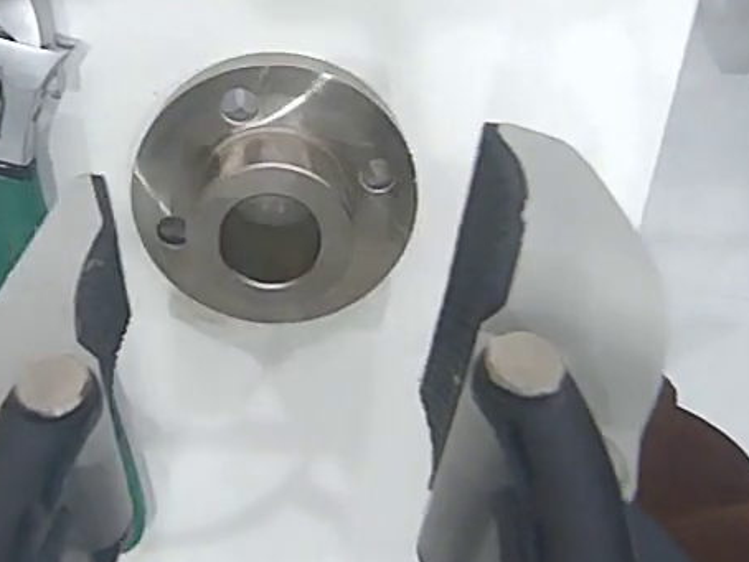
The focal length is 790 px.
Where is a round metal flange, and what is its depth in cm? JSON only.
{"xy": [277, 196], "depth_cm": 14.3}
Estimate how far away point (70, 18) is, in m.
0.15
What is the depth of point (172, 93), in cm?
15.2
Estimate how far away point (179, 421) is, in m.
0.19
